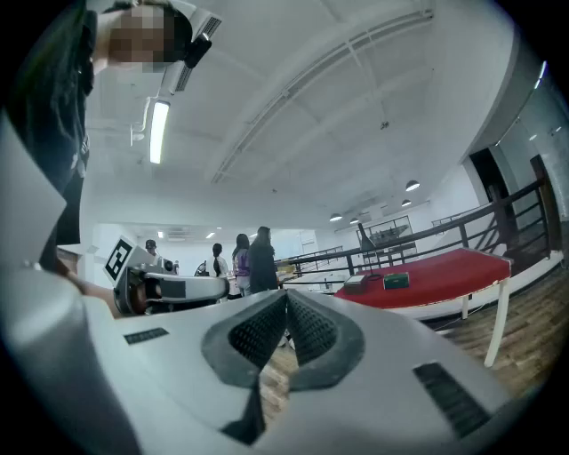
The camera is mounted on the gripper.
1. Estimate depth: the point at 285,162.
Roughly 3.72m from the viewpoint.
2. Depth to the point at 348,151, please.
Approximately 3.59m.
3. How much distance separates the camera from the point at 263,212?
4.75m from the camera.
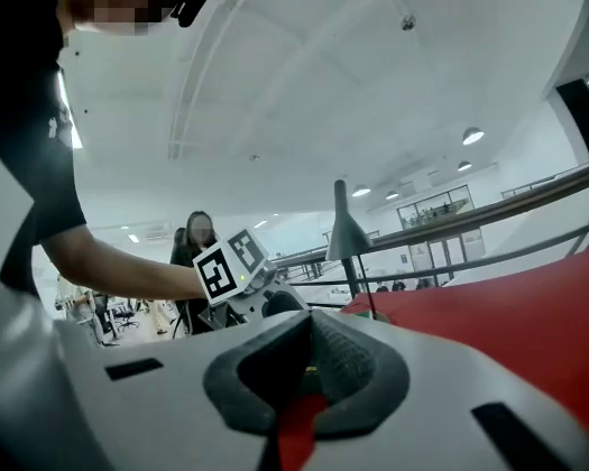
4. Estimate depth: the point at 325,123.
Roughly 3.36m from the viewpoint.
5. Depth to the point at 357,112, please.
Approximately 3.09m.
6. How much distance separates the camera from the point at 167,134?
2.31m from the camera.
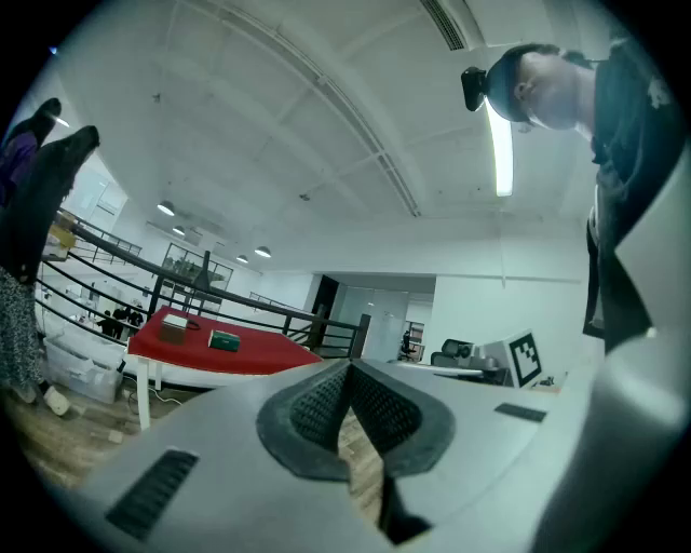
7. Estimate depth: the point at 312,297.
Roughly 5.19m from the viewpoint.
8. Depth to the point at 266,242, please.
Approximately 6.60m.
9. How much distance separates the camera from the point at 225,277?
6.52m from the camera.
